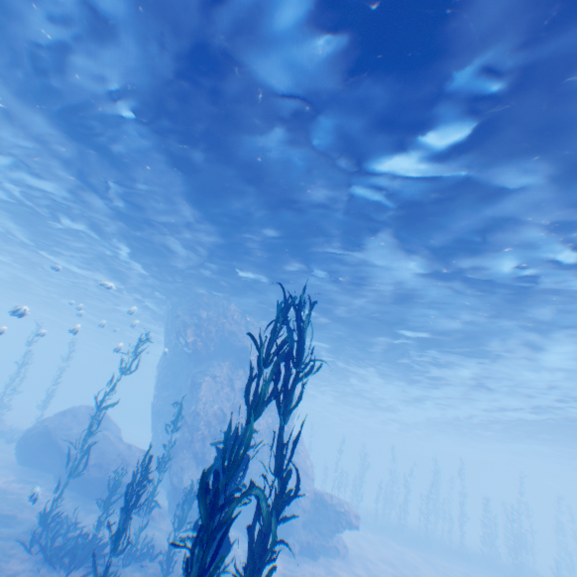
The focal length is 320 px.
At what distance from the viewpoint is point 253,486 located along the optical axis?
498cm

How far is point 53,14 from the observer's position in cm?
782

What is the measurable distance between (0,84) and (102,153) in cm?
329

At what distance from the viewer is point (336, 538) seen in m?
19.1

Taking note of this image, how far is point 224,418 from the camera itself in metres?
18.3

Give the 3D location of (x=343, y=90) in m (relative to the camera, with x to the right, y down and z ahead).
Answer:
(1.31, -4.78, 7.84)

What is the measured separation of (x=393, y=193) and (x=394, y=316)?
9212 mm

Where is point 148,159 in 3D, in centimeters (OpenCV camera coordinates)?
(-515, -473, 1152)

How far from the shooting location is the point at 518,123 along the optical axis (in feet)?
24.9

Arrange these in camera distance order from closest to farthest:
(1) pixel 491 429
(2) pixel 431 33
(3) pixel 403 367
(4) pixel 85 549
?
(2) pixel 431 33 < (4) pixel 85 549 < (3) pixel 403 367 < (1) pixel 491 429

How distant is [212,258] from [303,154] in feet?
29.5

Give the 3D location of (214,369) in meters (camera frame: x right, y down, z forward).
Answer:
(-4.73, 5.15, 19.92)

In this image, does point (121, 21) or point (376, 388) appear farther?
point (376, 388)

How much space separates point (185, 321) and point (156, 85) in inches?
566

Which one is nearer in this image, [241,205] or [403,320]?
[241,205]

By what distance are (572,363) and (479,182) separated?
47.8ft

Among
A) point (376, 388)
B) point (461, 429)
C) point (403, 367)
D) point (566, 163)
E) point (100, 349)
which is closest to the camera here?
point (566, 163)

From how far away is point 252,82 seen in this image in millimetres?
8175

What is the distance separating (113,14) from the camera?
751cm

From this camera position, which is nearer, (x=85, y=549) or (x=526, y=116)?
(x=526, y=116)

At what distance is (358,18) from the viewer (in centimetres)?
655

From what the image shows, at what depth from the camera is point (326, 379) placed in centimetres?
3582

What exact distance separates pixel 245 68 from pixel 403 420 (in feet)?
164
